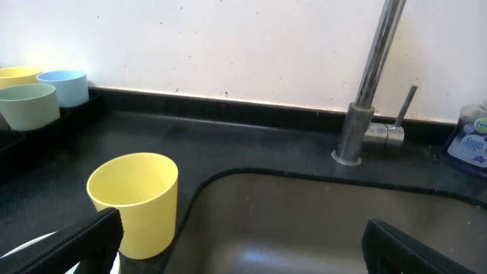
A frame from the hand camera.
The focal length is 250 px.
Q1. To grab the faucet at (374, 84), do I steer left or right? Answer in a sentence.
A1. From the hand's current position, the faucet at (374, 84) is to the right.

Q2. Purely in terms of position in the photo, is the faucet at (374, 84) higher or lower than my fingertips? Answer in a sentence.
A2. The faucet at (374, 84) is higher in the photo.

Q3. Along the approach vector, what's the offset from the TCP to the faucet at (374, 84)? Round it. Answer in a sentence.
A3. The along-axis distance from the fingertips to the faucet at (374, 84) works out to 0.29 m.

